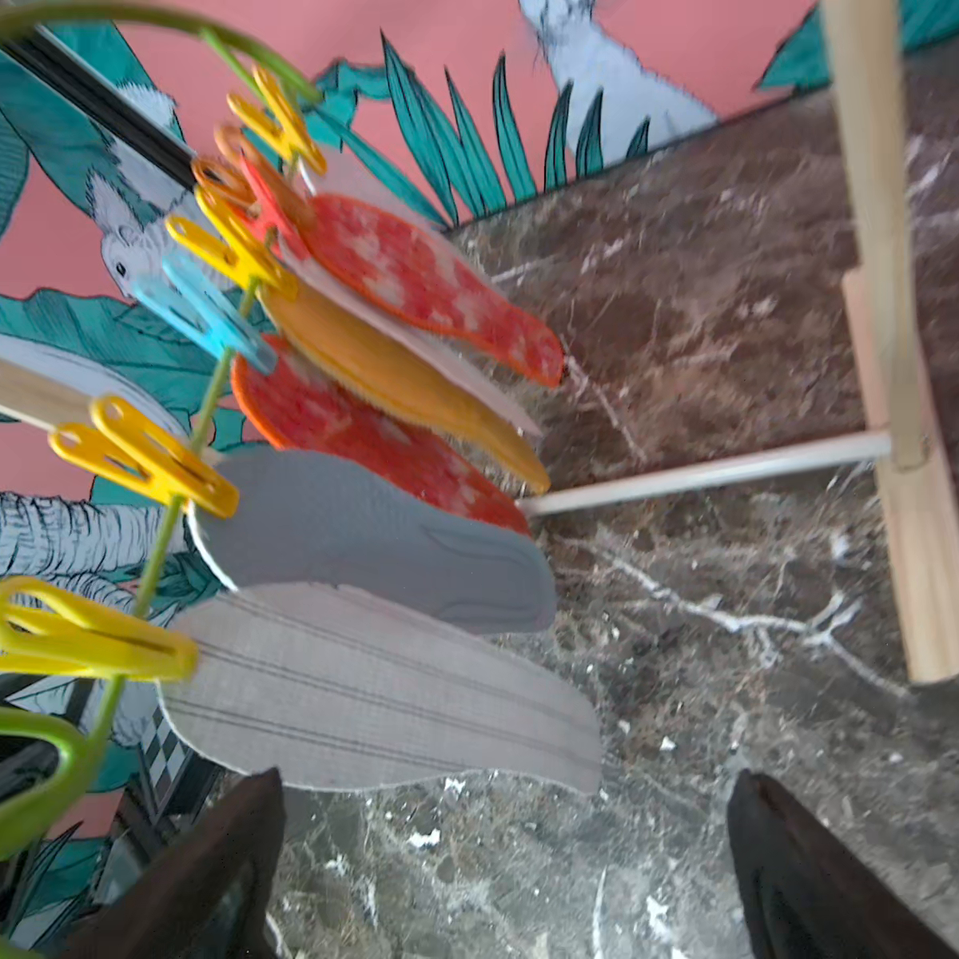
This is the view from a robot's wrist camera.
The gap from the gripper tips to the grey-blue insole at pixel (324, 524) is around 6.7 in.
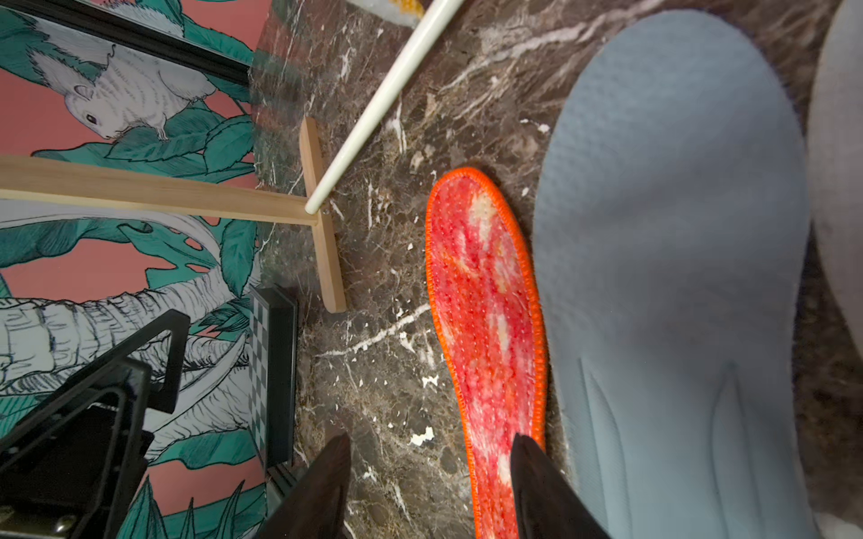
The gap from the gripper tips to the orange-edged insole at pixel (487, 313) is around 3.6 in.
